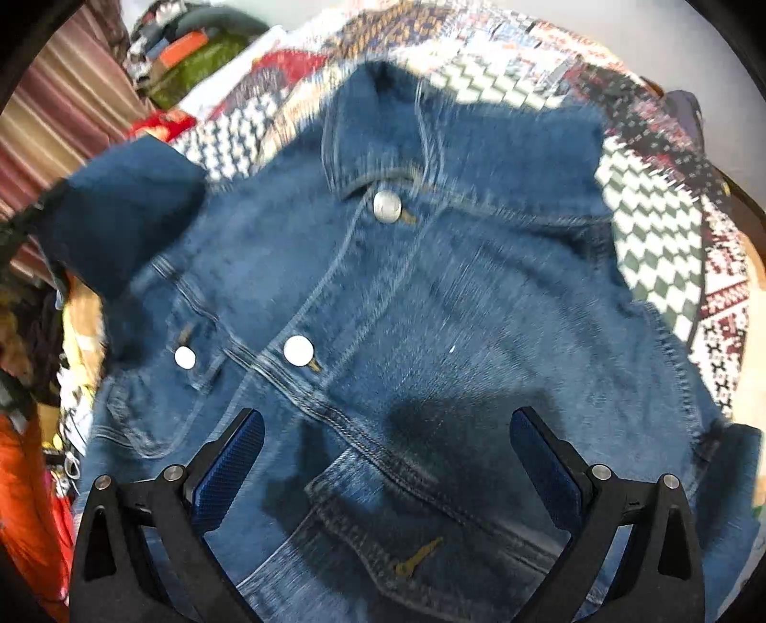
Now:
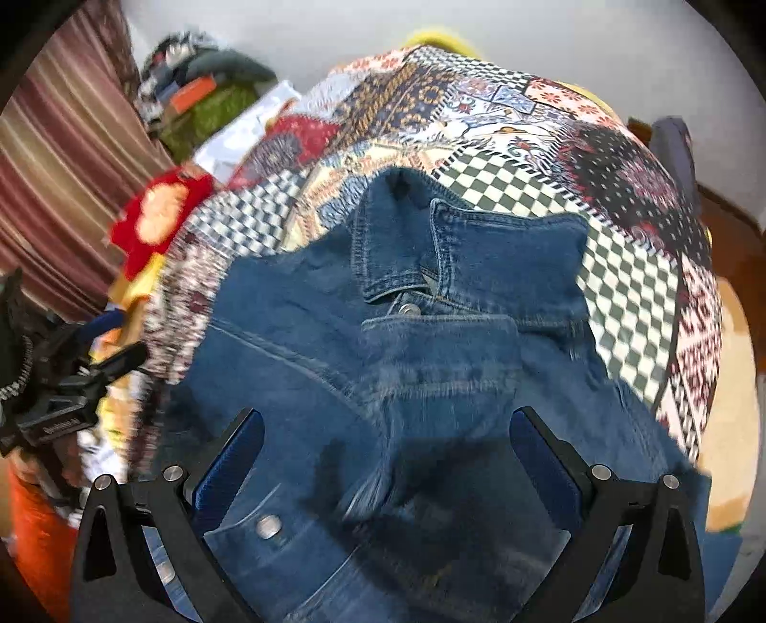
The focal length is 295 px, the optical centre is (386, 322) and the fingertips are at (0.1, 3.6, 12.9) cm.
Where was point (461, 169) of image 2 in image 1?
[455, 74]
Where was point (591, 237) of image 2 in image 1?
[605, 152]
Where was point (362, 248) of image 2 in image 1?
[333, 137]
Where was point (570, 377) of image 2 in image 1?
[593, 295]
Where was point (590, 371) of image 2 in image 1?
[616, 289]
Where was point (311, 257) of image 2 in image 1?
[279, 162]
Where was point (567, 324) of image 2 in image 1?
[586, 224]
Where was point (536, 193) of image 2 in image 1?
[541, 102]
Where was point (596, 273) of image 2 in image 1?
[614, 188]
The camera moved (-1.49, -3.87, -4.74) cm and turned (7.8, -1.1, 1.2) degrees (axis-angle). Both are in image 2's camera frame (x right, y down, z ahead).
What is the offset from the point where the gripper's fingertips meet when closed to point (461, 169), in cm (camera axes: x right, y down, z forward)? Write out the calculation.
Match in image 1: (455, 74)
Lens distortion: too large to triangulate
Depth by eye ~ 25.5 cm
Right of the camera ~ 7.3 cm
Down from the camera ~ -15.0 cm
From the fingertips = (right, down, depth) - fingertips = (7.3, -15.0, 25.5) - (0.1, 3.6, 12.9) = (7.2, -18.6, 12.6) cm
Would the fingertips close on that exact spot? no
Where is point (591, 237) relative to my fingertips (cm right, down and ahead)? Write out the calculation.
Match in image 1: (605, 152)
Lens distortion: too large to triangulate
Depth by eye ~ 22.5 cm
Right of the camera ~ 19.7 cm
Down from the camera ~ -8.2 cm
From the fingertips = (right, down, depth) - fingertips = (19.7, -8.2, 22.5) - (0.1, 3.6, 12.9) = (19.6, -11.8, 9.6) cm
Would the fingertips close on that exact spot? no
